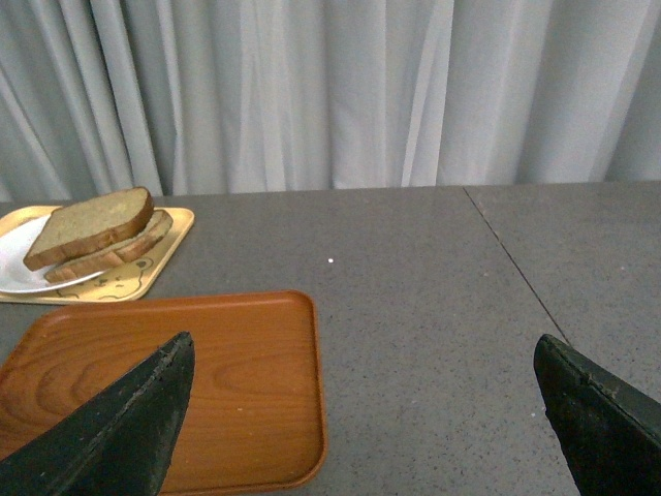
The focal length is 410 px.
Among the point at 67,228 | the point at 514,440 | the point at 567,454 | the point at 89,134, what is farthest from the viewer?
the point at 89,134

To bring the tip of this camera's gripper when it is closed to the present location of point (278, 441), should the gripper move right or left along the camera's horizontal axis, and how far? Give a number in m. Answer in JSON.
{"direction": "left", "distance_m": 0.050}

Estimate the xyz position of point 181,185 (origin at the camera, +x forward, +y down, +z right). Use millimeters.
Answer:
(715, -118, -261)

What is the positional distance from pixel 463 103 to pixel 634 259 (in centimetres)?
32.8

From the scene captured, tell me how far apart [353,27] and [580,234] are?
17.29 inches

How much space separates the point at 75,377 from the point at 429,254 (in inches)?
16.75

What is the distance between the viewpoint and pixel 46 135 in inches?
26.21

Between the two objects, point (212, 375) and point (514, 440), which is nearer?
point (514, 440)

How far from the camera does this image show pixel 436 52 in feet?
1.907

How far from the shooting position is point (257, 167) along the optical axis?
0.698m

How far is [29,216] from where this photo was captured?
2.162 ft

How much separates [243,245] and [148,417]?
512mm

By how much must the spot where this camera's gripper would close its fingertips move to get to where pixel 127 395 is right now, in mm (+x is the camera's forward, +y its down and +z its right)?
(-26, 3, -45)

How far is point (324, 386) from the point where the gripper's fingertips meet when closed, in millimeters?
293

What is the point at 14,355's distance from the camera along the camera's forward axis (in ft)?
1.324

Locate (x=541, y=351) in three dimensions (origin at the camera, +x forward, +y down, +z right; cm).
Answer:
(9.7, 2.3, 5.0)

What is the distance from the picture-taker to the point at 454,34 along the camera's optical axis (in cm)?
58.3

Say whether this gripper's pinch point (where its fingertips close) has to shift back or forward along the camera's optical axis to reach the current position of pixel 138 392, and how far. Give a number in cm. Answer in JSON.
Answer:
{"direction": "back", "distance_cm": 2.5}

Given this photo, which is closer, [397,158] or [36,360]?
[36,360]

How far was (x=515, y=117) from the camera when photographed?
2.248 feet

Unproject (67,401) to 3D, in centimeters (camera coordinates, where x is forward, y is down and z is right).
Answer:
(36.6, 13.4, -23.7)

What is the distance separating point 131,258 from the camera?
46.9 cm

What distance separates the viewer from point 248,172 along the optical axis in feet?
2.300

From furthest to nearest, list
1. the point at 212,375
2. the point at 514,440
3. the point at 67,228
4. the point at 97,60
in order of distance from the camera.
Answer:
1. the point at 97,60
2. the point at 67,228
3. the point at 212,375
4. the point at 514,440

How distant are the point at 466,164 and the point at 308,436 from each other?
535 millimetres

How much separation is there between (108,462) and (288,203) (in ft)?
2.075

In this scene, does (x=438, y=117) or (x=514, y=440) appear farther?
(x=438, y=117)
